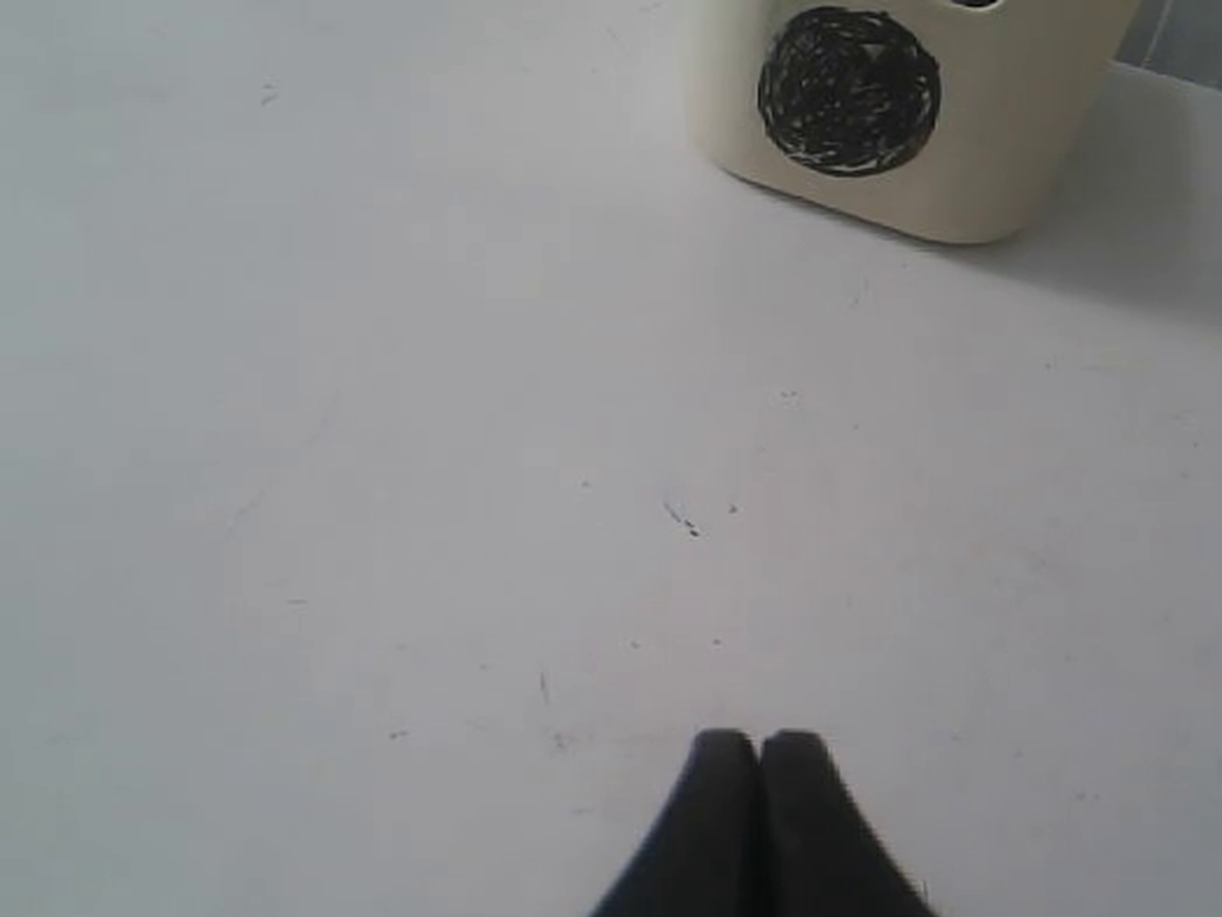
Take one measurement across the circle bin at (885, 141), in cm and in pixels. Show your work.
Physical size ~ 13.4 cm
Edge pixels: (691, 121), (1080, 121)
Size in pixels = 1080 - 691 = 389 px
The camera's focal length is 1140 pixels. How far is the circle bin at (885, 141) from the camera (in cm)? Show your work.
Distance = focal length * physical size / size in pixels = 1140 * 13.4 / 389 = 39.3 cm
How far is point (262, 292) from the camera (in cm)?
32.2
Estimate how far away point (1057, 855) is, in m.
0.239
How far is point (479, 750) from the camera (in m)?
0.229
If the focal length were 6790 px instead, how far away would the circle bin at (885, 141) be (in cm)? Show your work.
Distance = focal length * physical size / size in pixels = 6790 * 13.4 / 389 = 233.9 cm
